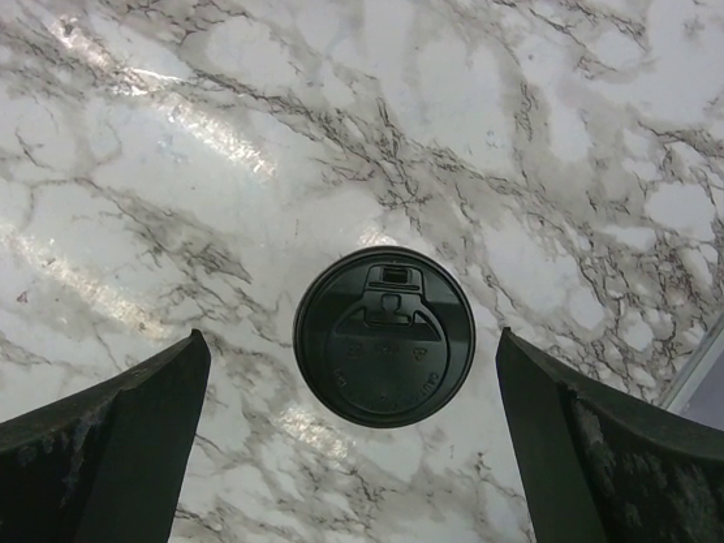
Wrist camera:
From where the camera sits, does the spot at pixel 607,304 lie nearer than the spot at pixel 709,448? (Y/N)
N

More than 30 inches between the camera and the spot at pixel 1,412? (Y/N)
N

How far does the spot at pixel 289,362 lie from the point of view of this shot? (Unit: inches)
14.1

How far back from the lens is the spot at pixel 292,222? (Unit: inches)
14.1

